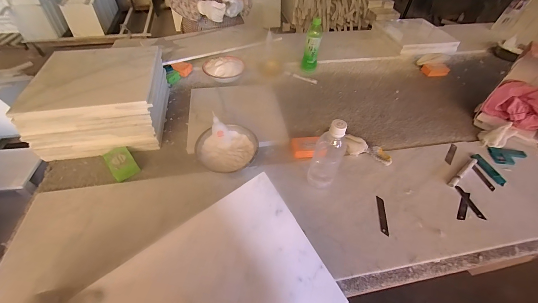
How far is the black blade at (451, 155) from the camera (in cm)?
69.3
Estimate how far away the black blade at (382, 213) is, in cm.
55.6
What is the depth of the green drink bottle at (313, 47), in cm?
90.6
